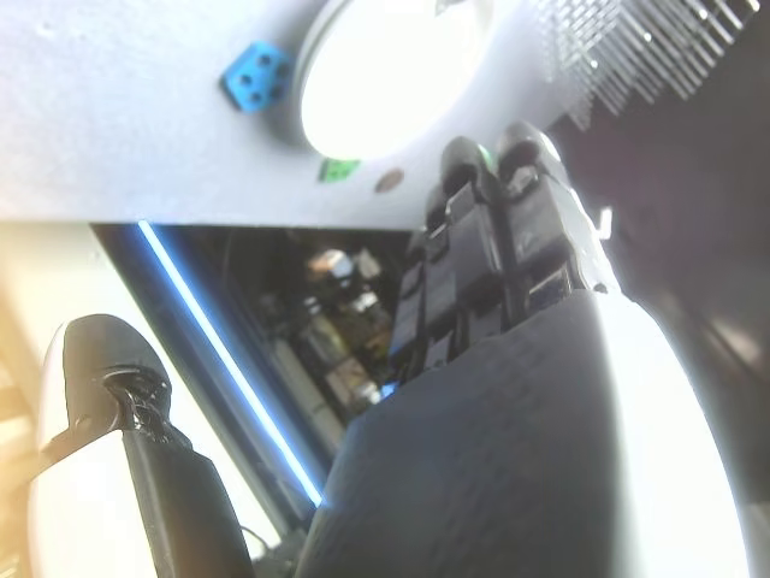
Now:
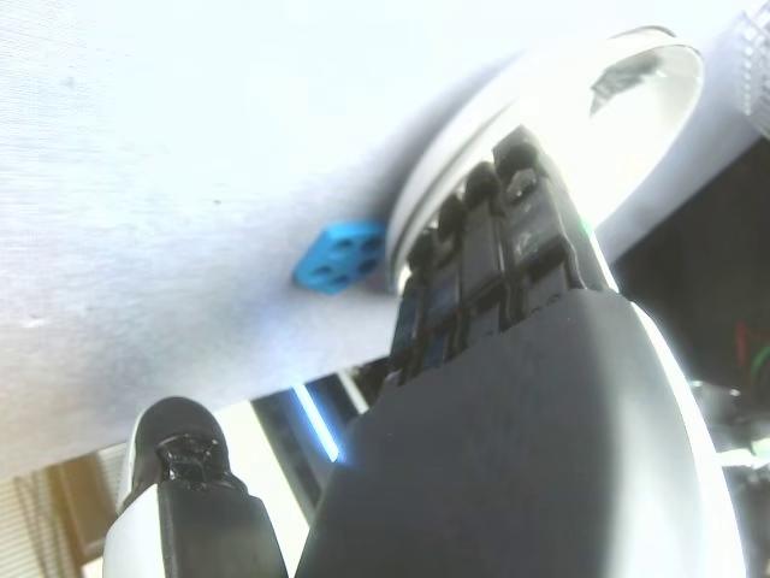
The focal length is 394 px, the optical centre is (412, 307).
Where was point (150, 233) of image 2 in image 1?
out of view
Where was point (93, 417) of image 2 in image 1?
[33, 167]
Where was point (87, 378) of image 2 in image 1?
[48, 115]
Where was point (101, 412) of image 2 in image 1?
[41, 165]
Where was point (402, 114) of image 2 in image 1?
out of view
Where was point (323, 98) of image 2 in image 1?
out of view
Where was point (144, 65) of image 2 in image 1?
out of view
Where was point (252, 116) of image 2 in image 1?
out of view
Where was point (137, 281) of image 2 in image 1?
[121, 28]
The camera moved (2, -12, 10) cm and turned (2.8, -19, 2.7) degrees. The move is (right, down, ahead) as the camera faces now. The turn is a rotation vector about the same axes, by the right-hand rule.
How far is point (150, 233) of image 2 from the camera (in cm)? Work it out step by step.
Match in image 1: out of view, so can't triangulate
Depth by eye: about 13.5 cm
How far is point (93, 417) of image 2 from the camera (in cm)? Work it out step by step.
Match in image 1: (33, 167)
Lens distortion: too large to triangulate
Depth by eye: about 20.2 cm
